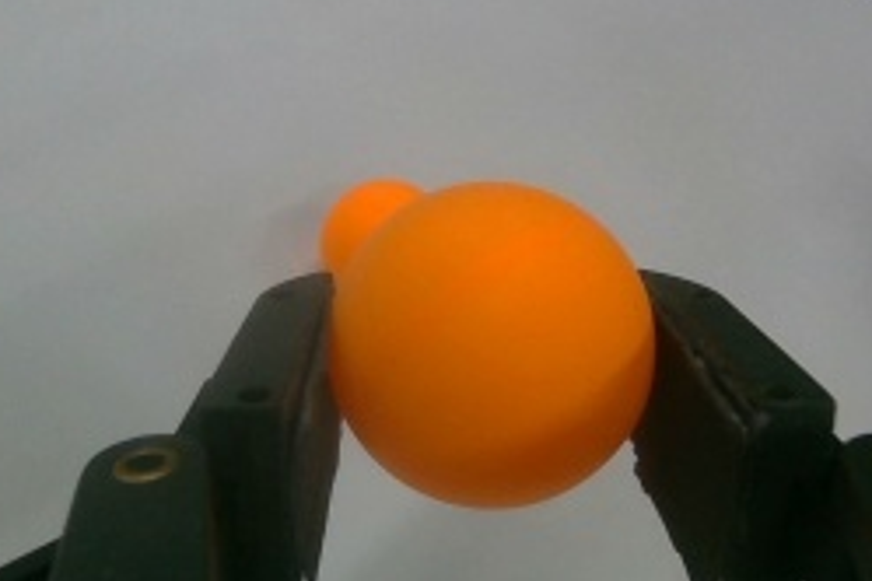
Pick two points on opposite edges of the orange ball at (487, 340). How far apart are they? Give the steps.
Physical size ≈ 3.3 cm
Endpoints: (378, 231), (603, 456)
Size in pixels = √((603 − 378)² + (456 − 231)²) = 318 px
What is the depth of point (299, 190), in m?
0.263
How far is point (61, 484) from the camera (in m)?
0.190
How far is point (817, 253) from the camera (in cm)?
32.9
